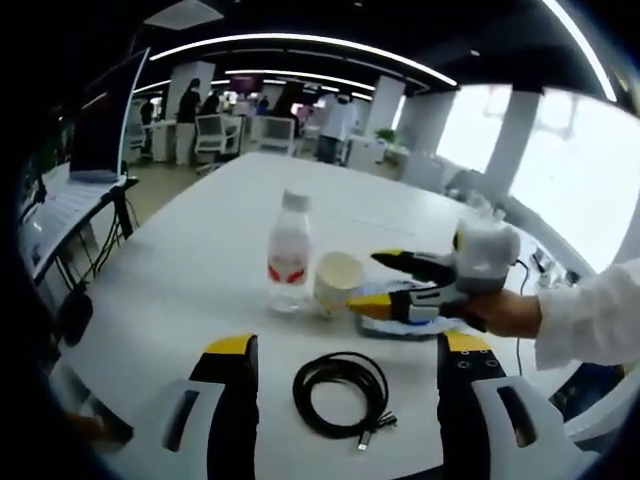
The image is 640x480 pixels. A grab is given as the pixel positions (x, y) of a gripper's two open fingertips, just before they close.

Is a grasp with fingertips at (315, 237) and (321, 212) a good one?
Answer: No

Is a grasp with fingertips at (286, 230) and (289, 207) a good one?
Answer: Yes

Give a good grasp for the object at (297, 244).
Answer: [[260, 213], [324, 228]]

